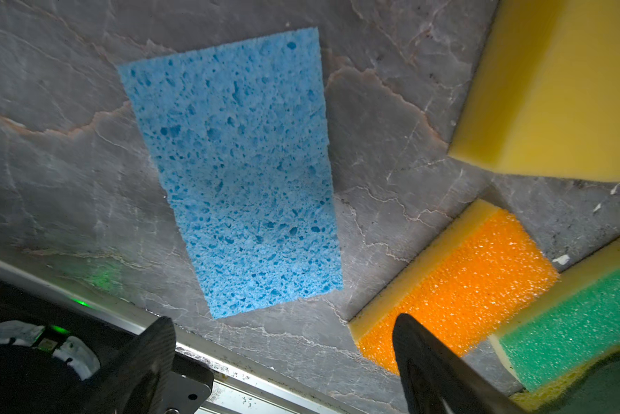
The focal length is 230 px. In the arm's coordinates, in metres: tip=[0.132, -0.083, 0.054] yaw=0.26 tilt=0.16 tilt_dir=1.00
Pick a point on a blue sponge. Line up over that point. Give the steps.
Blue sponge: at (228, 105)
Spot straight below the gripper: (275, 277)
Offset right in the picture ~ -0.018 m
Offset up in the picture ~ 0.081 m
Picture right, in the arm's axes = (cos(yaw), sin(yaw)) = (cos(0.26), sin(0.26)) = (0.966, 0.257)
Picture up, in the arm's axes = (-sin(yaw), cos(yaw)) = (-0.257, 0.966)
Move = offset right * picture right + offset up * picture up = -0.018 * (0.966, 0.257) + 0.081 * (-0.257, 0.966) = (-0.038, 0.074) m
Goal = tip + move = (0.132, -0.083) + (-0.038, 0.074) = (0.094, -0.009) m
Distance to move = sqrt((-0.038)**2 + 0.074**2) = 0.083 m
Already lined up (within 0.02 m)? 0.083 >= 0.02, so no
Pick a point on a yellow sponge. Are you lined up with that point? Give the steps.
Yellow sponge: at (540, 124)
Spot straight below the gripper: (275, 277)
Offset right in the picture ~ 0.108 m
Offset up in the picture ~ 0.074 m
Picture right, in the arm's axes = (cos(yaw), sin(yaw)) = (cos(0.26), sin(0.26)) = (0.966, 0.257)
Picture up, in the arm's axes = (-sin(yaw), cos(yaw)) = (-0.257, 0.966)
Move = offset right * picture right + offset up * picture up = 0.108 * (0.966, 0.257) + 0.074 * (-0.257, 0.966) = (0.085, 0.099) m
Goal = tip + move = (0.132, -0.083) + (0.085, 0.099) = (0.217, 0.016) m
Distance to move = sqrt(0.085**2 + 0.099**2) = 0.130 m
Lined up (within 0.02 m)? 0.130 >= 0.02, so no
